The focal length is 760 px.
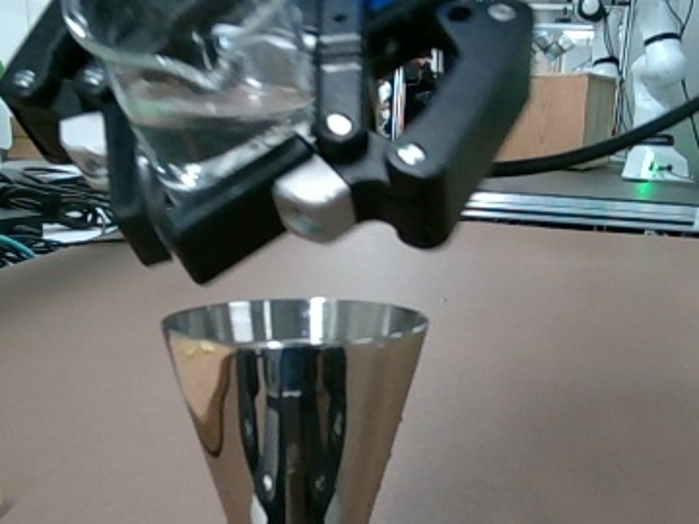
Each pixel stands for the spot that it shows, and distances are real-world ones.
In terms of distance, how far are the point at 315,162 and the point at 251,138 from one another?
0.054 feet

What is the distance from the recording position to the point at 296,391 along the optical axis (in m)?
0.11

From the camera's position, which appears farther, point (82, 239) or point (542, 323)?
point (82, 239)

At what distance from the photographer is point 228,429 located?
0.12 metres

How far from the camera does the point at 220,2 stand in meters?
0.18

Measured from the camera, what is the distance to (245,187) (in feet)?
0.60

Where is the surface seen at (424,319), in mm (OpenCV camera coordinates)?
(14, 11, 140)

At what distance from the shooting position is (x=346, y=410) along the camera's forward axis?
0.382 feet

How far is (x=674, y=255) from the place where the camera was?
3.503ft

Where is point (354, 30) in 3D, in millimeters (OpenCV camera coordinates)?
(1, -60, 200)

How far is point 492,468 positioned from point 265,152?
9.86 inches

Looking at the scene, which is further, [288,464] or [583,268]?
[583,268]

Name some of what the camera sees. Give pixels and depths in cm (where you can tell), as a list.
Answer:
- jigger (292, 427): 11.4 cm
- beaker (199, 76)

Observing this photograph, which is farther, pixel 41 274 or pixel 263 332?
pixel 41 274

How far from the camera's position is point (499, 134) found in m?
0.20

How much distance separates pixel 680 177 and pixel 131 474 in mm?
2356

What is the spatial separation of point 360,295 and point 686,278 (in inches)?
16.42

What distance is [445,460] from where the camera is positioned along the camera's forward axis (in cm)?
38.2
